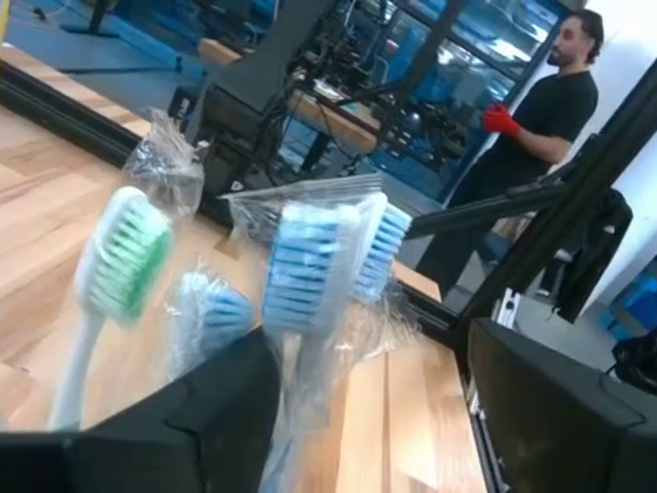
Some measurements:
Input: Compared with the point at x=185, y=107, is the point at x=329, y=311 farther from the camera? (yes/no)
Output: no
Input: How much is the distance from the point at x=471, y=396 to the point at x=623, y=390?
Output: 45 cm
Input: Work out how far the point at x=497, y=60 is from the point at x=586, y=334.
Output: 260 cm
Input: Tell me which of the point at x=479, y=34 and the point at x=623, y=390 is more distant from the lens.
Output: the point at x=479, y=34
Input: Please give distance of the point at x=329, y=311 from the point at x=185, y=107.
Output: 248 cm
